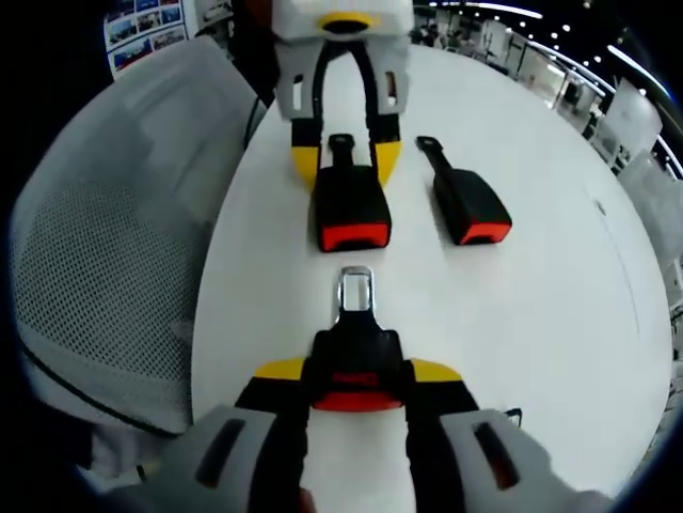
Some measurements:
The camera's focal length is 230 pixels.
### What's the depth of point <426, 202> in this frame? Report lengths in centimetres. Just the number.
19

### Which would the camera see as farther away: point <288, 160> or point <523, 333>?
point <288, 160>

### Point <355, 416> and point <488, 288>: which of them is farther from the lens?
point <488, 288>

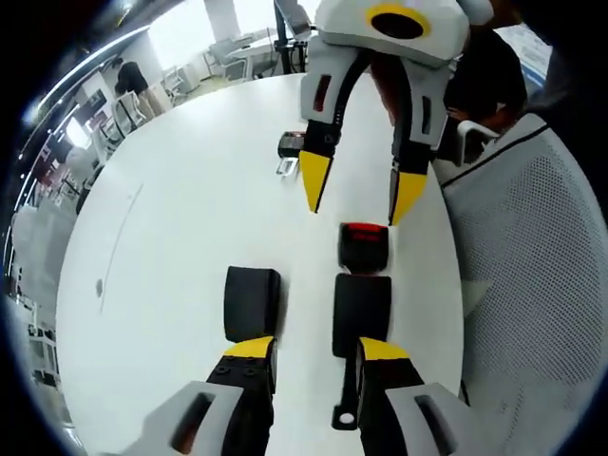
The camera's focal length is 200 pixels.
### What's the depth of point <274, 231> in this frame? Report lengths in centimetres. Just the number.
23

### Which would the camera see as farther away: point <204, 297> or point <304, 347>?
point <204, 297>

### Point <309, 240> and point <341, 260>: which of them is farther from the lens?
point <309, 240>

